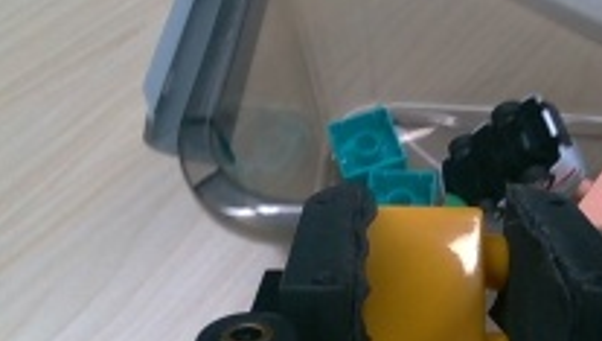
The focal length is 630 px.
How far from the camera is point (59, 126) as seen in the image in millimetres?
379

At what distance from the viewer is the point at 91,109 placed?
15.07 inches

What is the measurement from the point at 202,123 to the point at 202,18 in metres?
0.049

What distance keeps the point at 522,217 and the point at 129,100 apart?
0.316 metres

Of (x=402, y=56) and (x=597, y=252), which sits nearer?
(x=597, y=252)

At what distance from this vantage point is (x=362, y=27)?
31.3 centimetres

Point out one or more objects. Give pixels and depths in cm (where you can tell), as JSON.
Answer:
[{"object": "clear plastic bin", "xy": [245, 77]}, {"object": "yellow brick", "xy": [426, 307], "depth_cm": 11.0}]

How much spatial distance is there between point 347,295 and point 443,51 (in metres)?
0.262

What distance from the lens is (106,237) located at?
335 mm

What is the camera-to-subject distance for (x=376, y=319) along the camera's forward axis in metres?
0.111

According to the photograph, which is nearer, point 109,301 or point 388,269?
point 388,269

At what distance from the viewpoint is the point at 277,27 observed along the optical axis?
0.860 ft

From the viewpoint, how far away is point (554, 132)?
0.263 metres

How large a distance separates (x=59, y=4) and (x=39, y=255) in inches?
7.16

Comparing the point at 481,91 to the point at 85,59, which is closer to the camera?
the point at 481,91

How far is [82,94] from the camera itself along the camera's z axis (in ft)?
1.281

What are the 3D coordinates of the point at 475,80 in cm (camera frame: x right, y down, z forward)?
(9.4, -4.8, 33.3)

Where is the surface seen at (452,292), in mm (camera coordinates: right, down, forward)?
(27, 22, 110)
